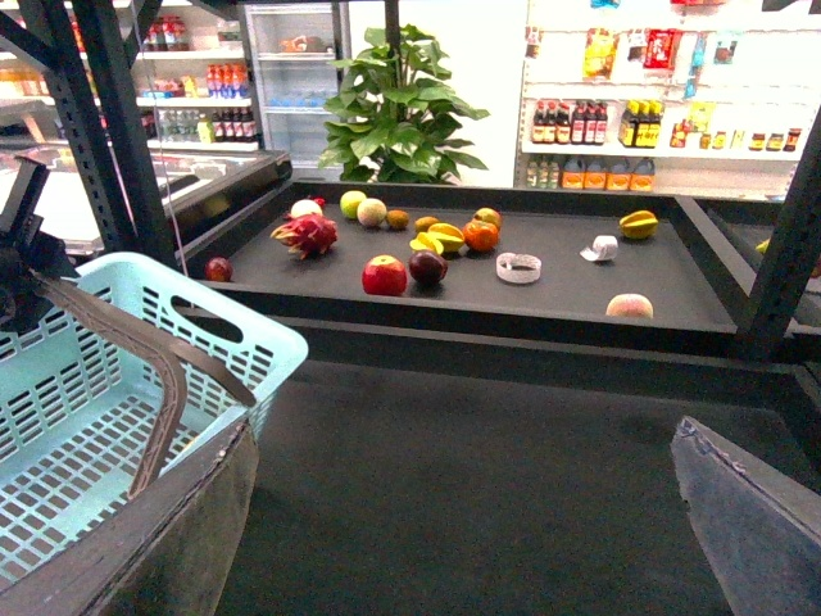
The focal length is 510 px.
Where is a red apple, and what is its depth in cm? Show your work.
Position in the image: (382, 275)
Edge pixels: (362, 275), (406, 275)
Span in the image = 406 − 362 = 44 px
Actual span ≈ 9.1 cm
Distance from the camera = focal length × actual span ÷ span in the image = 510 × 9.1 ÷ 44 = 105.5 cm
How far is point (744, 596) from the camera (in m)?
0.080
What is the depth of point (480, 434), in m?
0.729
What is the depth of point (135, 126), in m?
0.833
